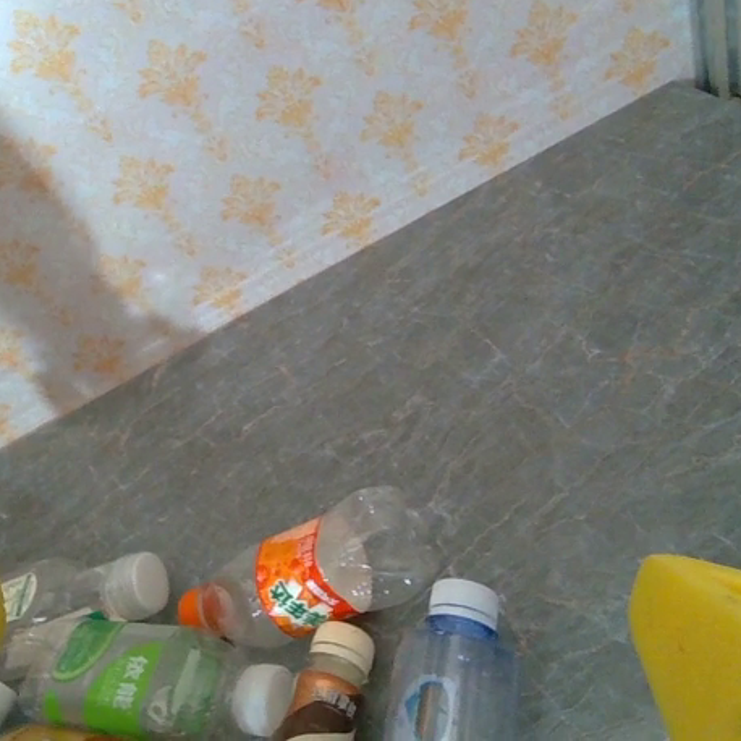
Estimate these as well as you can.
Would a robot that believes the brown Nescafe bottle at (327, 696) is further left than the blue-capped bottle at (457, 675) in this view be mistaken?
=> no
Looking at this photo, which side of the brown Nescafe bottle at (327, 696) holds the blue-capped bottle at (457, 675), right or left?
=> right
